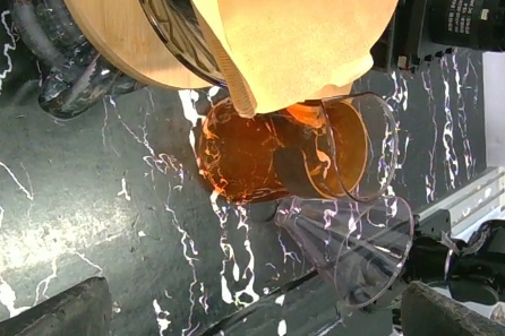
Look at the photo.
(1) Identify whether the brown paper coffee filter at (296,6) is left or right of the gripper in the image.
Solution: My answer: right.
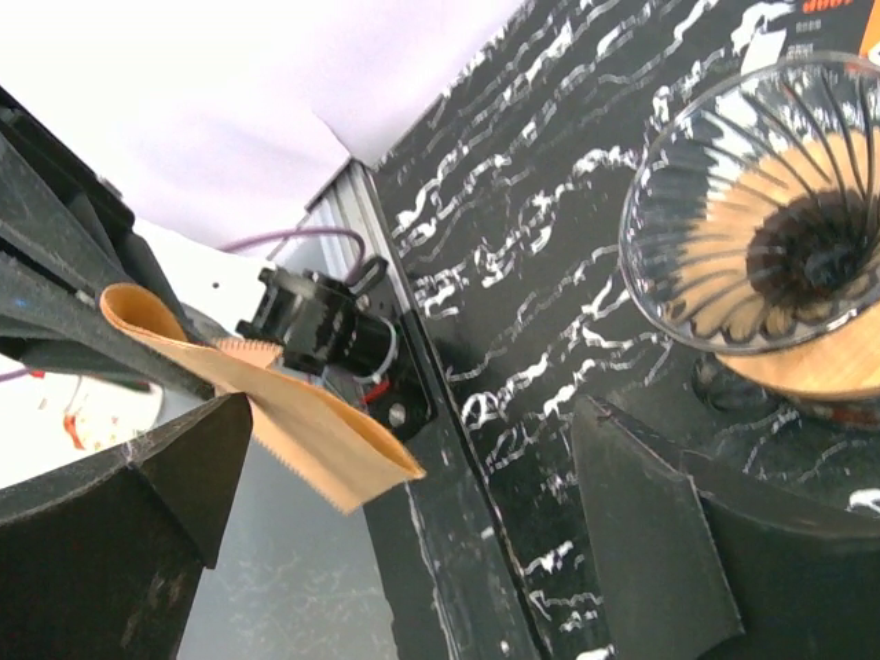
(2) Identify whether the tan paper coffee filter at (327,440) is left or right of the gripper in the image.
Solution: My answer: left.
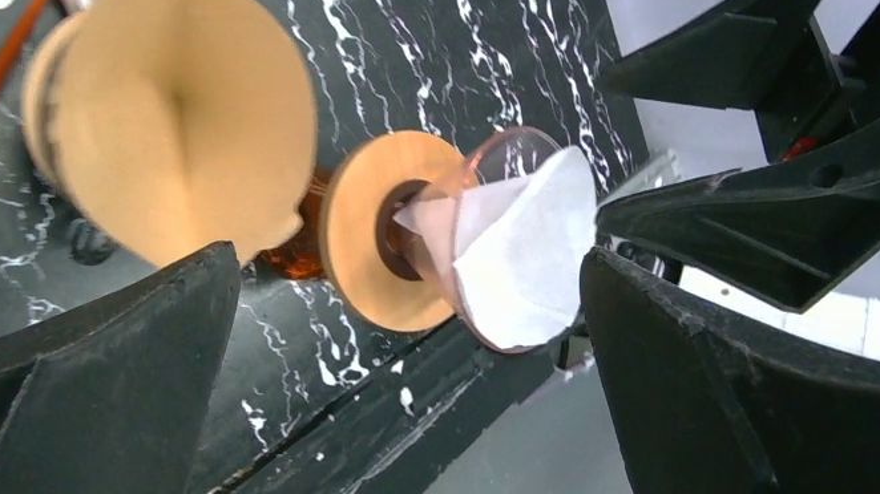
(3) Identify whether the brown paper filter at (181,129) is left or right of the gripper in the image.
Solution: My answer: left.
